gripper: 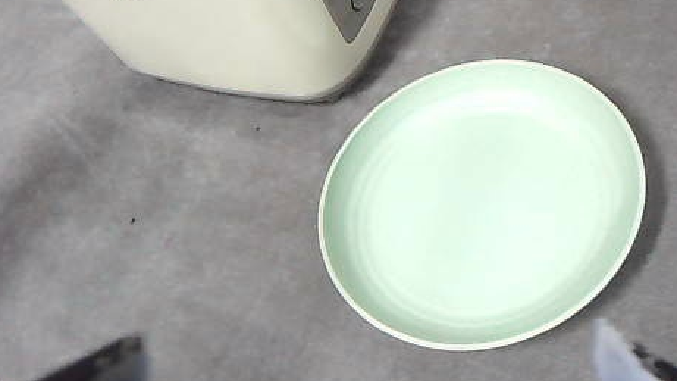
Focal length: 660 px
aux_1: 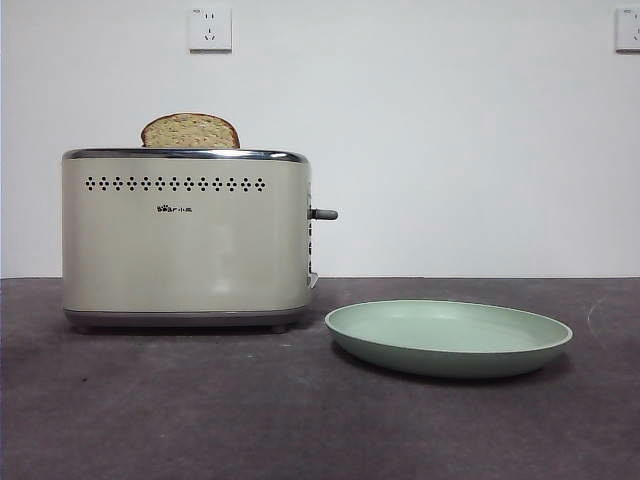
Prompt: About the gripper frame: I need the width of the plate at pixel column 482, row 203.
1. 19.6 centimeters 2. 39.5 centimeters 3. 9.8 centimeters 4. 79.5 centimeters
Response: 1

